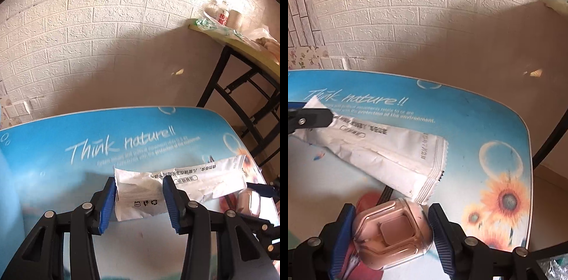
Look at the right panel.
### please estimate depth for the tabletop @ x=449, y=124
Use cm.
19.0

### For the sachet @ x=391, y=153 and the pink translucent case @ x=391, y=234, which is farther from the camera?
sachet

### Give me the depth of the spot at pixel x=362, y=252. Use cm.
8.3

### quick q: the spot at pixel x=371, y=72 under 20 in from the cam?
yes

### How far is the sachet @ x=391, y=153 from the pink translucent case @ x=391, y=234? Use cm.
6.3

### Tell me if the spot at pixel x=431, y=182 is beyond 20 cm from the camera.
no

